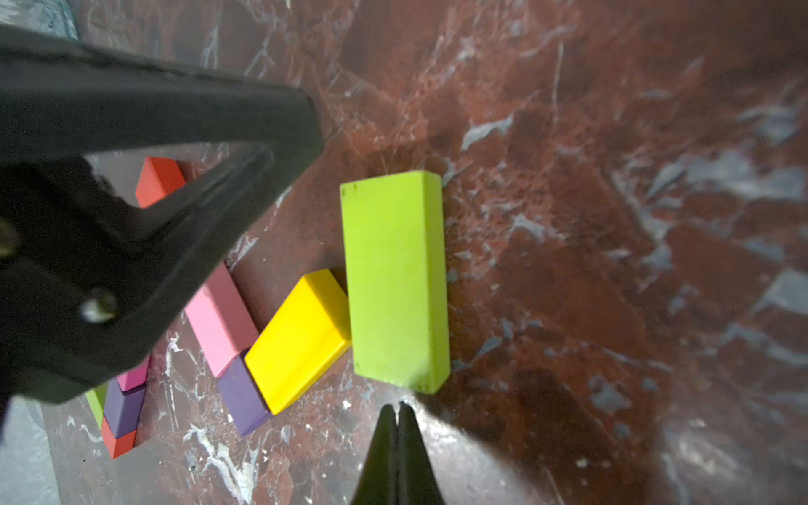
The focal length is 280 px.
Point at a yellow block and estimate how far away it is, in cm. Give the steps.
Position in the image: (302, 341)
Opposite edges: (274, 316), (327, 367)
Size in pixels = √((327 - 274)² + (367 - 316)²) = 74 px
Physical size ≈ 3.0 cm
Depth = focal length × physical size / size in pixels = 280 × 3.0 / 74 = 11.4 cm
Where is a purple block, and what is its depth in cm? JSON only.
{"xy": [243, 400], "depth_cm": 13.5}
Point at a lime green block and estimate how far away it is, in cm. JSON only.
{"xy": [396, 280], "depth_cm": 8.6}
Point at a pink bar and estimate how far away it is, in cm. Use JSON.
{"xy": [221, 319], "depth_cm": 14.0}
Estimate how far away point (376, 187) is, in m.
0.09
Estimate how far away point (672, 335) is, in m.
0.07
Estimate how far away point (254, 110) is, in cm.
6.5
